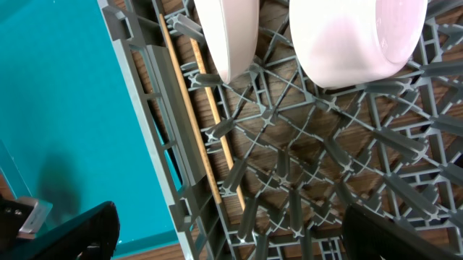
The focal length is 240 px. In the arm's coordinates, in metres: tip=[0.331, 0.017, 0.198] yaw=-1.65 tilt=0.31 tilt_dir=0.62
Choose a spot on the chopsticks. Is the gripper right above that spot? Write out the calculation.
Chopsticks: at (192, 123)
Where the gripper would land: (263, 127)
Offset right in the image ≈ -0.085 m
Offset up in the image ≈ 0.003 m
Image right, in the arm's axes = (cos(yaw), sin(yaw)) = (cos(-1.65), sin(-1.65)) = (-0.079, -0.997)
Image up, in the arm's axes = (-sin(yaw), cos(yaw)) = (0.997, -0.079)
Move = offset right * image right + offset up * image up = -0.085 * (-0.079, -0.997) + 0.003 * (0.997, -0.079) = (0.010, 0.085) m
Goal = tip + move = (0.331, 0.017) + (0.010, 0.085) = (0.341, 0.102) m
Distance to move = sqrt(0.010^2 + 0.085^2) = 0.086 m
Lined up (within 0.02 m)? 0.086 >= 0.02, so no
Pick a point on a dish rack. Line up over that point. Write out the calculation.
Dish rack: at (311, 166)
Where the gripper would land: (263, 127)
Offset right in the image ≈ 0.059 m
Offset up in the image ≈ -0.043 m
Image right, in the arm's axes = (cos(yaw), sin(yaw)) = (cos(-1.65), sin(-1.65)) = (-0.079, -0.997)
Image up, in the arm's axes = (-sin(yaw), cos(yaw)) = (0.997, -0.079)
Move = offset right * image right + offset up * image up = 0.059 * (-0.079, -0.997) + (-0.043) * (0.997, -0.079) = (-0.048, -0.055) m
Goal = tip + move = (0.331, 0.017) + (-0.048, -0.055) = (0.283, -0.038) m
Distance to move = sqrt((-0.048)^2 + (-0.055)^2) = 0.073 m
Lined up before moving (within 0.02 m)? 0.073 >= 0.02, so no
